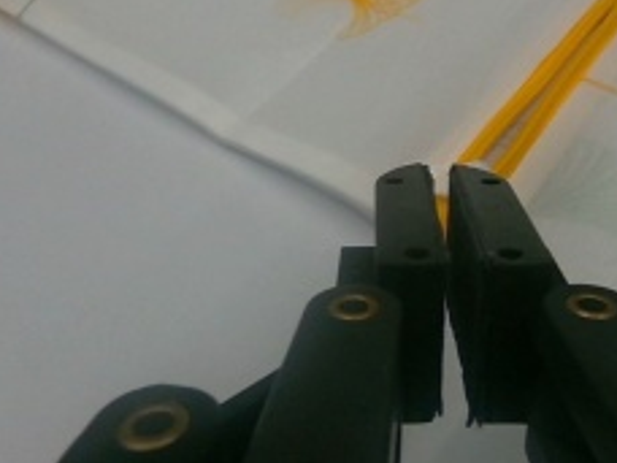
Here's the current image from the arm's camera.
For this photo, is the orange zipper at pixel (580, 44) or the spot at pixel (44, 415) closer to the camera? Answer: The spot at pixel (44, 415).
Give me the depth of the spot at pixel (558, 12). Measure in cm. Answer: 18.6 cm.
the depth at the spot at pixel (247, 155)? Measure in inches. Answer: 7.2 in.
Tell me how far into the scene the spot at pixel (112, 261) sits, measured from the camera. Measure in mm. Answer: 170 mm.
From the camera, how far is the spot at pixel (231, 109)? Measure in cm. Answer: 18.9 cm.
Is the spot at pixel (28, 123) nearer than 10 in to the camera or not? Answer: Yes.
